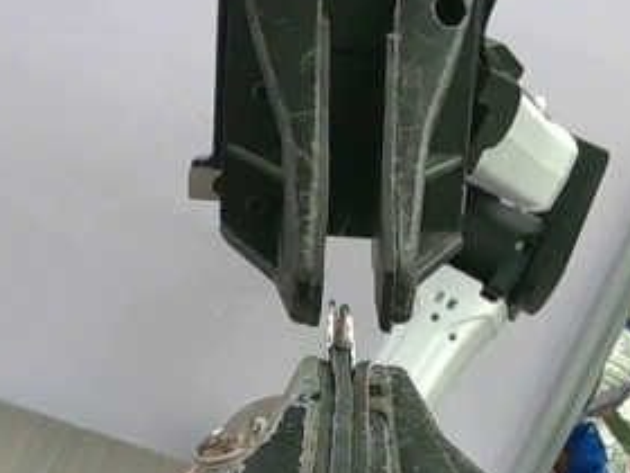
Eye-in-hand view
Checking: how far is the spot at x=610, y=462 from my camera right now?
898 millimetres

Checking: how far is the spot at x=109, y=206 from my camera right now?
835 millimetres

Checking: how far is the spot at x=300, y=318 from my camera right now?
175 millimetres

Checking: how far is the spot at x=300, y=219 from my camera right now?
178 millimetres

Checking: how far is the spot at x=500, y=224 from my camera right now?
567 millimetres

Checking: how far is the spot at x=316, y=12 from my camera right now?
208 millimetres

depth of the spot at x=183, y=275
854 millimetres

